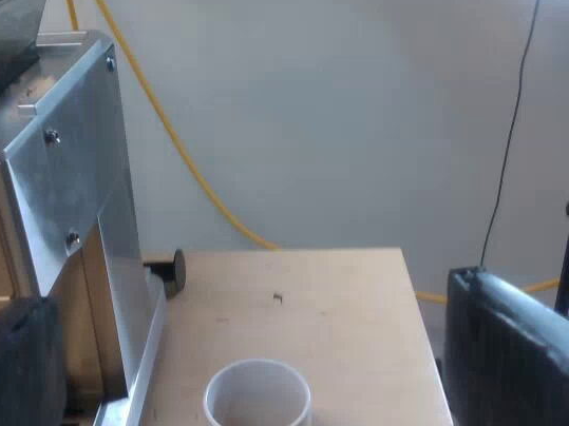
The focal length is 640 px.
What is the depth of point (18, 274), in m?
0.371
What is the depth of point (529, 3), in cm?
108.6
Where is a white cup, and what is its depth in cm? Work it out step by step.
Position in the image: (258, 393)
Opposite edges: (205, 392), (310, 392)
Span in the image = 310 - 205 = 105 px
Actual span ≈ 8.0 cm
Distance from the camera = focal length * actual span / span in the image = 640 * 8.0 / 105 = 48.8 cm
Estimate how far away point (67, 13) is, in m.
1.221
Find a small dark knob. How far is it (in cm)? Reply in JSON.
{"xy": [177, 271], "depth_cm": 76.0}
